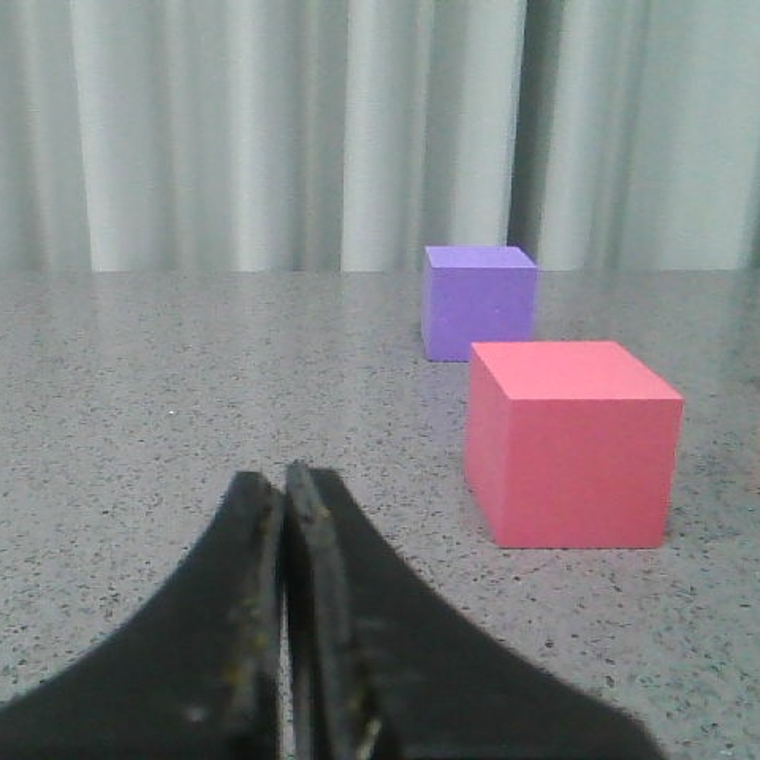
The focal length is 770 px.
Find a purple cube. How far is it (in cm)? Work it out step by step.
Pixel: (478, 293)
Edge pixels: (423, 304), (534, 304)
Apparent span = 534 - 423 = 111 px
True span ≈ 6.5 cm
Depth = focal length · true span / apparent span = 770 · 6.5 / 111 = 45.1 cm
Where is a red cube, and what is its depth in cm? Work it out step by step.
Pixel: (573, 423)
Edge pixels: (466, 444), (675, 444)
Apparent span = 675 - 466 = 209 px
True span ≈ 8.0 cm
Depth = focal length · true span / apparent span = 770 · 8.0 / 209 = 29.5 cm
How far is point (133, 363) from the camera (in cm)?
48.4
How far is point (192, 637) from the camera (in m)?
0.07
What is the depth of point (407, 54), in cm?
66.6
